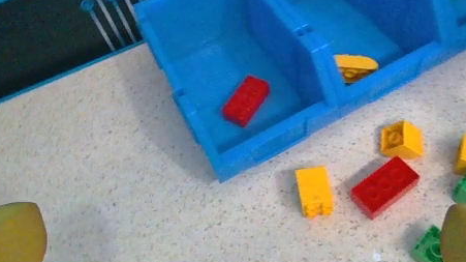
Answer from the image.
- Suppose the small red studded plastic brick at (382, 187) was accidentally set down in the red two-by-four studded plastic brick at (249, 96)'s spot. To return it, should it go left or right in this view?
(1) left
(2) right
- (2)
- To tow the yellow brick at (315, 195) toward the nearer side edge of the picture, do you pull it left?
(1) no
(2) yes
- (1)
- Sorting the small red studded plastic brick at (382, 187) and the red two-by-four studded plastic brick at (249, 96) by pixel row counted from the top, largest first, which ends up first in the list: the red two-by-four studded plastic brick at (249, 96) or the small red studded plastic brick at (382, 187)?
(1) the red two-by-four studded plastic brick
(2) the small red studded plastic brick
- (2)
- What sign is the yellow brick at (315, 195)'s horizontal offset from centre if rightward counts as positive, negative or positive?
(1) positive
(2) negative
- (1)
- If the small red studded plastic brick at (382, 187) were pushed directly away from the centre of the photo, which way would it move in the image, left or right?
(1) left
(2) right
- (2)
